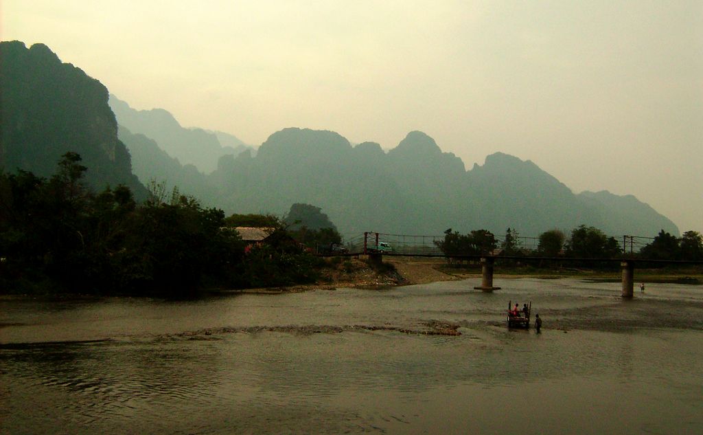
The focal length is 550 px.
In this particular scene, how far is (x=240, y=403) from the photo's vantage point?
15.8m

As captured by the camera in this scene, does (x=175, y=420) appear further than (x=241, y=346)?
No

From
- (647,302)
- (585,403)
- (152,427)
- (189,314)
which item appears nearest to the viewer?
(152,427)

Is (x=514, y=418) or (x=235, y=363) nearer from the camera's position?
(x=514, y=418)

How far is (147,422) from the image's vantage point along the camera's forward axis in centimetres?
1383

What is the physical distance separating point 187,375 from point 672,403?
51.7 ft

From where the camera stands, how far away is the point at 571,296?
189 feet

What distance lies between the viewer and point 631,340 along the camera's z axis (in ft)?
98.0

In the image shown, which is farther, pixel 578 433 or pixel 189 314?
pixel 189 314

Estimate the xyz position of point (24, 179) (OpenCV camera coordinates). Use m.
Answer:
(-27.63, -3.25, 46.78)

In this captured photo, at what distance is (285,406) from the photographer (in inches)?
615

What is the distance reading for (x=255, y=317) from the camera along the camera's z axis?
33.5 metres

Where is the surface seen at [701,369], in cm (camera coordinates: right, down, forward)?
(1456, 631, 2305)

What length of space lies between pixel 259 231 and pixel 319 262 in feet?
34.2

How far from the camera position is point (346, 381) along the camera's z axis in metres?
18.5

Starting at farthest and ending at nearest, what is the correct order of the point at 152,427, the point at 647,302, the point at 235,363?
1. the point at 647,302
2. the point at 235,363
3. the point at 152,427

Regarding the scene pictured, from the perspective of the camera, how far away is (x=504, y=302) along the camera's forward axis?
1930 inches

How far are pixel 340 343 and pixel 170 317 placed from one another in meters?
12.2

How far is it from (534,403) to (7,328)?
23613 millimetres

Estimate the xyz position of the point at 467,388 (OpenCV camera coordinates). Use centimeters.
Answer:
(383, 566, 1834)

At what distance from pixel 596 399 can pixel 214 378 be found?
40.8 feet

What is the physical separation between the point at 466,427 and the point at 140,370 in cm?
1103

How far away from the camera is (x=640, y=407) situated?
16984 mm
